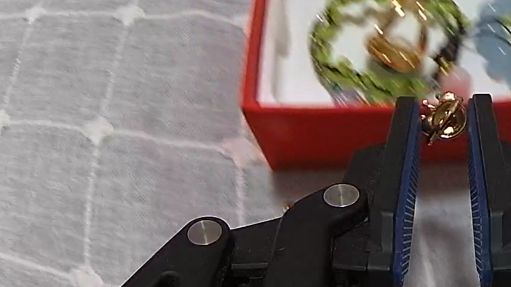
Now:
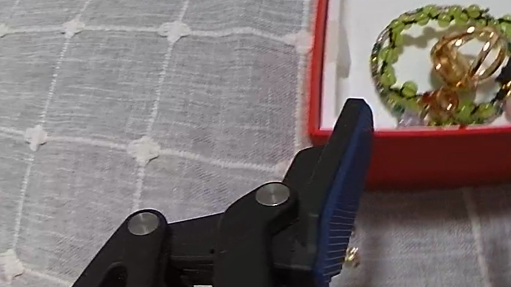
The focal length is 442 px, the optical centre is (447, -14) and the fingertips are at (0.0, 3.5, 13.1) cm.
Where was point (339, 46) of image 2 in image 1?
[280, 25]
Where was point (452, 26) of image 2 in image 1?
[390, 6]
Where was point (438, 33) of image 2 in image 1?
[377, 13]
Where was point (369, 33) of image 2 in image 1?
[307, 12]
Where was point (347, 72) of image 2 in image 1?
[288, 51]
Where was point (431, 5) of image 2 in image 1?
out of view
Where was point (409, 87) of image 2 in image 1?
[346, 66]
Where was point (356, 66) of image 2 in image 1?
[296, 45]
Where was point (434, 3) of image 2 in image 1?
out of view
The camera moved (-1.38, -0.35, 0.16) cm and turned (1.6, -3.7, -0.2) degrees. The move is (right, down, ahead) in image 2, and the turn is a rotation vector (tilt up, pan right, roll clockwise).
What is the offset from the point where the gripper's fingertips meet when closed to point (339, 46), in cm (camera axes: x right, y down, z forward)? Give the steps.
Same point in image 1: (280, 25)
Lens distortion: too large to triangulate
Depth: about 16.1 cm
Right of the camera: about -4.1 cm
Down from the camera: about 2.2 cm
From the fingertips = (right, down, depth) - fingertips = (-4.1, 2.2, 16.1) - (0.0, 3.5, 13.1) = (-4.1, -1.3, 3.0) cm
Would the fingertips close on that exact spot? no
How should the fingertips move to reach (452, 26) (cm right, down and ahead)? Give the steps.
Same point in image 1: (390, 6)
Lens distortion: small
With the camera's turn undone = (390, 6) rotated by (-1.6, 3.7, 0.2) degrees = (419, 18)
Disparity in x = 419 - 452 = -33 px
Pixels from centre = 419 - 447 = -28 px
Depth = (focal length * move right - pixels from centre * move ahead) / disparity = (442 * (-1.38) - (-28) * 0.16) / (-33) = (-609.96 - (-4.48)) / (-33) = -605.48 / (-33) = 18.3 cm
Right of the camera = (x - centre x) * depth / focal length = (452 - 447) * 18.3 / 442 = 0.2 cm
Down from the camera = (y - centre y) * depth / focal length = (26 - (-14)) * 18.3 / 442 = 1.7 cm
From the fingertips = (right, down, depth) - fingertips = (0.2, 1.7, 18.3) - (0.0, 3.5, 13.1) = (0.2, -1.8, 5.2) cm
Would the fingertips close on that exact spot? no
